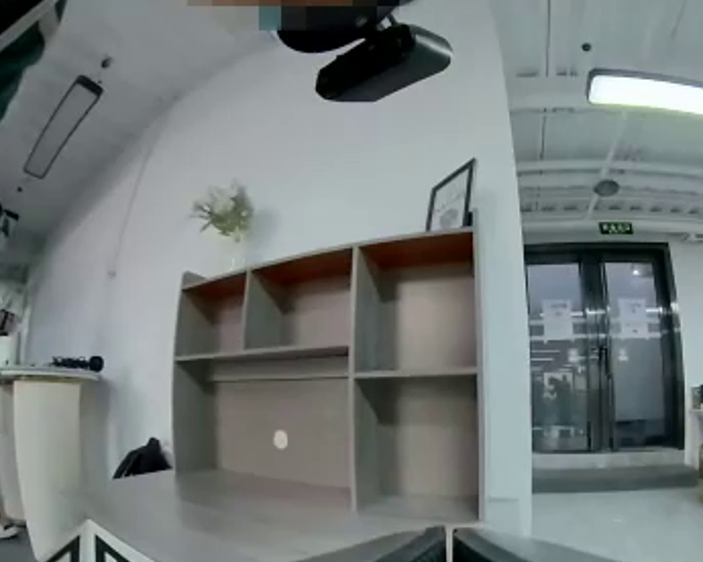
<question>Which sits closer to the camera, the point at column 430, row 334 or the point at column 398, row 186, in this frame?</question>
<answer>The point at column 430, row 334</answer>
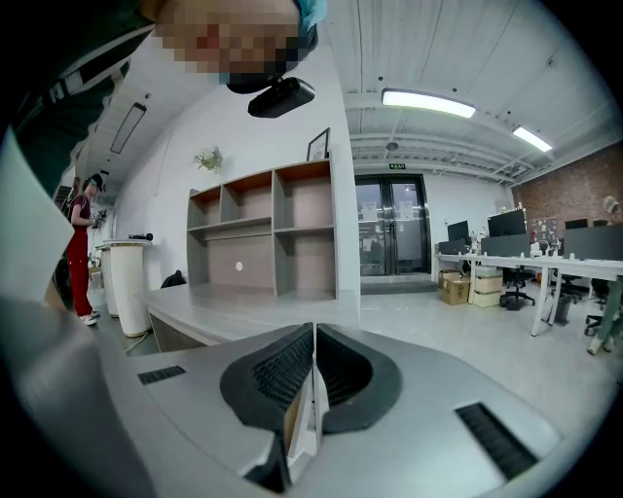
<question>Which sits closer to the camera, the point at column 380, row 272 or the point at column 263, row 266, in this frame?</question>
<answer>The point at column 263, row 266</answer>
